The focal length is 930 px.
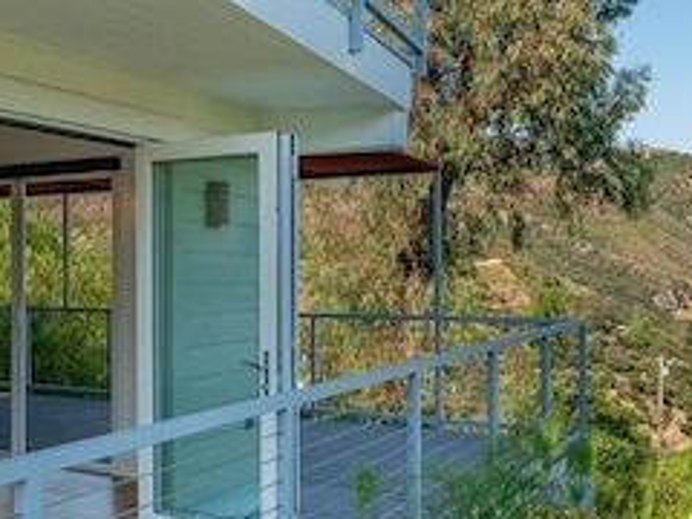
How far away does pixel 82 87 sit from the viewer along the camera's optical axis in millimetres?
4627

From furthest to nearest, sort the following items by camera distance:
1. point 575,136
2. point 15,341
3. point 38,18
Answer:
point 575,136, point 15,341, point 38,18

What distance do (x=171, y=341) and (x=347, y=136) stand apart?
6.64ft

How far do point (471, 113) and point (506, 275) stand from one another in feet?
8.40

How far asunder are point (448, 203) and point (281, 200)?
7.55m

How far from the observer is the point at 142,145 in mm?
5197

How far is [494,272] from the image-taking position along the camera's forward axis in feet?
42.3

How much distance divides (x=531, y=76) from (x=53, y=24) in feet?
26.3

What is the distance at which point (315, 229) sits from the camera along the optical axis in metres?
12.7

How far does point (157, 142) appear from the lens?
5250mm

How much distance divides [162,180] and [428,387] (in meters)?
6.22

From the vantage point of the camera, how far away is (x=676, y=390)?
782 cm

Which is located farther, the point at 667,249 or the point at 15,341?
the point at 667,249

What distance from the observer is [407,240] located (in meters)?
12.1

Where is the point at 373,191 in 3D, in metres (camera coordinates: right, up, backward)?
(0.32, 0.88, -12.08)

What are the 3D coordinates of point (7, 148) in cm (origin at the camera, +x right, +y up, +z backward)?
(-257, 84, -686)

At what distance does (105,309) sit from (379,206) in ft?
13.8

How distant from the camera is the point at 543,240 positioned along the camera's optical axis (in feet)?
41.0

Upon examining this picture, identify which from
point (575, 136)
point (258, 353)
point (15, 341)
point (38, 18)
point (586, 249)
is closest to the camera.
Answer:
point (38, 18)

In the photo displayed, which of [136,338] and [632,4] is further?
[632,4]

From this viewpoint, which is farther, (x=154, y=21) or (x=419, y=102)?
(x=419, y=102)

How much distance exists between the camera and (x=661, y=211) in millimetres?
14825

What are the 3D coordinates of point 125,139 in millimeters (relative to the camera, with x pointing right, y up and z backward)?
(-1230, 665, -5085)
